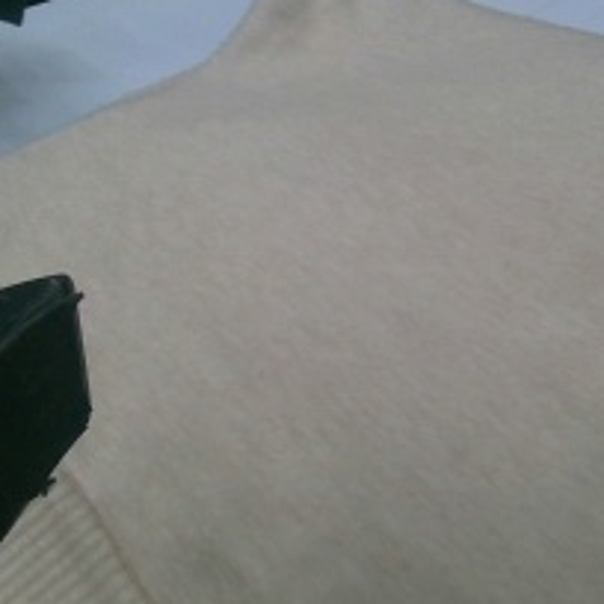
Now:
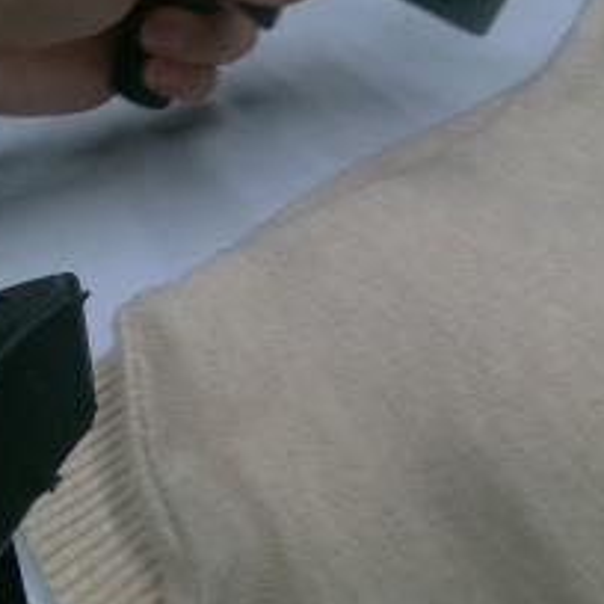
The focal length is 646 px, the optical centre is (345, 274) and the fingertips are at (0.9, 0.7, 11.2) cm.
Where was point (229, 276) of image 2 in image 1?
out of view
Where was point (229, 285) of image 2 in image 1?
[0, 183]
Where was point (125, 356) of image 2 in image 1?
out of view
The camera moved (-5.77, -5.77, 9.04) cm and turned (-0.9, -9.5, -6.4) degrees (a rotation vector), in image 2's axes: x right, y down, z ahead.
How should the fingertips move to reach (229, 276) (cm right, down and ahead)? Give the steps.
In image 1: out of view, so can't triangulate
Estimated depth ≈ 18.0 cm
Right of the camera = (x − centre x) × depth / focal length = (229 − 345) × 18.0 / 646 = -3.2 cm
Down from the camera = (y − centre y) × depth / focal length = (276 − 274) × 18.0 / 646 = 0.1 cm
Offset = (right, down, depth) − fingertips = (-3.2, 0.1, 18.0) − (0.9, 0.7, 11.2) = (-4.1, -0.6, 6.8) cm
Would closing now pinch that exact spot? no
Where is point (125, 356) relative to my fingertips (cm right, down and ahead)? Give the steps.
In image 1: out of view, so can't triangulate
Estimated depth ≈ 16.3 cm
Right of the camera = (x − centre x) × depth / focal length = (125 − 345) × 16.3 / 646 = -5.6 cm
Down from the camera = (y − centre y) × depth / focal length = (356 − 274) × 16.3 / 646 = 2.1 cm
Offset = (right, down, depth) − fingertips = (-5.6, 2.1, 16.3) − (0.9, 0.7, 11.2) = (-6.5, 1.4, 5.1) cm
Would closing now pinch that exact spot? no
